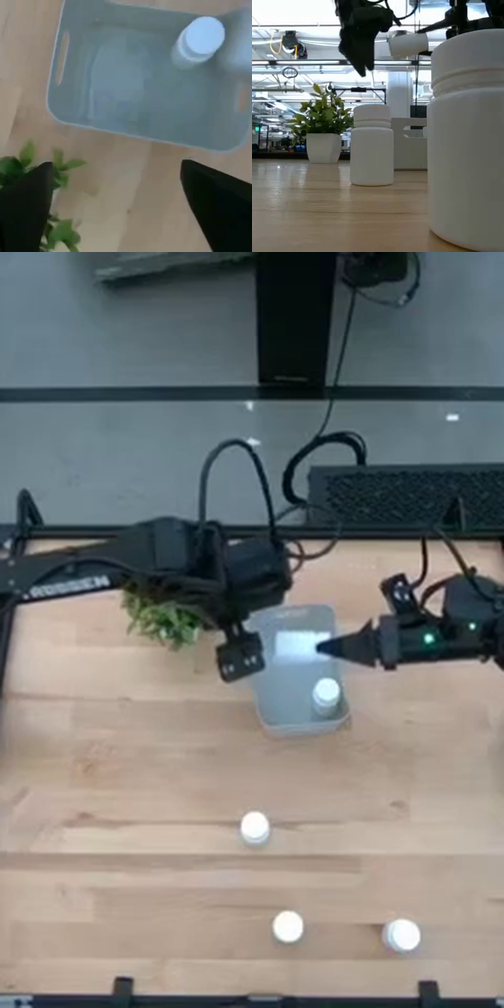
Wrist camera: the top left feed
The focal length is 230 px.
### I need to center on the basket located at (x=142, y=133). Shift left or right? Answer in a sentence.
The basket located at (x=142, y=133) lies to the gripper's right.

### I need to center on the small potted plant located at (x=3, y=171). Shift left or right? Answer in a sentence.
The small potted plant located at (x=3, y=171) lies to the gripper's left.

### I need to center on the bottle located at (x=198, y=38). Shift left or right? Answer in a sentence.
The bottle located at (x=198, y=38) lies to the gripper's right.

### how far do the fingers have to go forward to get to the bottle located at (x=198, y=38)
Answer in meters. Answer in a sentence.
To be level with the bottle located at (x=198, y=38), the gripper must still advance 0.14 meters.

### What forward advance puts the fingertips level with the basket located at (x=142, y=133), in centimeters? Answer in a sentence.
The approach depth from the fingertips to the basket located at (x=142, y=133) is about 18 centimeters.

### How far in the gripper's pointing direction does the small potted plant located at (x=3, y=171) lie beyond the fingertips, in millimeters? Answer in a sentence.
The along-axis distance from the fingertips to the small potted plant located at (x=3, y=171) works out to 78 millimeters.

